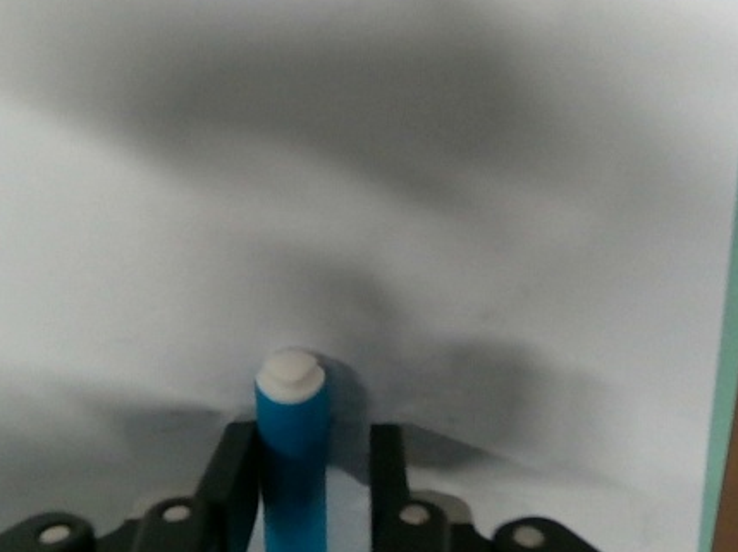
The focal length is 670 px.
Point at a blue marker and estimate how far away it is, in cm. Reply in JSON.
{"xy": [291, 384], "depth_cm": 14.4}
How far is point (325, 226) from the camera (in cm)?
14.3
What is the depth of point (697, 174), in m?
0.137
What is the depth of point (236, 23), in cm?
13.0
